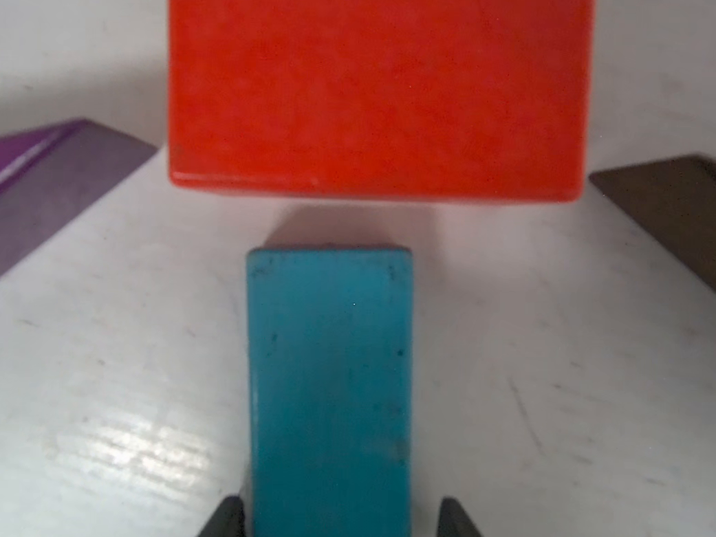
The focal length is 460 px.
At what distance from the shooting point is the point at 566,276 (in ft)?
0.33

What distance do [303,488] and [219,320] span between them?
35 millimetres

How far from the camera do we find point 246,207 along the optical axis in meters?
0.09

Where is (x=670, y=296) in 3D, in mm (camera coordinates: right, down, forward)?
(66, 5, 103)

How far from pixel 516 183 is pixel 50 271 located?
0.294 feet

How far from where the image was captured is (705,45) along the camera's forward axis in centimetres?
9.8

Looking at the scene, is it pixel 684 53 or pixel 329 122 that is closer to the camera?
pixel 329 122

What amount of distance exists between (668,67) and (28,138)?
11.8cm

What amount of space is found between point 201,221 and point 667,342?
0.10 meters

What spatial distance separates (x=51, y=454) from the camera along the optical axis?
9.5 cm

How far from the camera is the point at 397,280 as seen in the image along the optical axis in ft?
0.27

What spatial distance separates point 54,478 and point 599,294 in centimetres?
12.2

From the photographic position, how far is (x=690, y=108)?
99 millimetres

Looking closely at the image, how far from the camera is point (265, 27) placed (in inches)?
2.53

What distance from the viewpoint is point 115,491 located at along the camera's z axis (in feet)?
0.32

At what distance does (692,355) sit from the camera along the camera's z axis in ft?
0.34

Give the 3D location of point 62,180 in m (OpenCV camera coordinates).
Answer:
(-0.049, -0.014, 0.073)

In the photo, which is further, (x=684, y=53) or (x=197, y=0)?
(x=684, y=53)

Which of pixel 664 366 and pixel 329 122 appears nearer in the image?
pixel 329 122

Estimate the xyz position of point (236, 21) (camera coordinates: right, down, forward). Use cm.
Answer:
(-1.7, -3.2, 6.4)

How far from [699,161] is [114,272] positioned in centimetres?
10.4
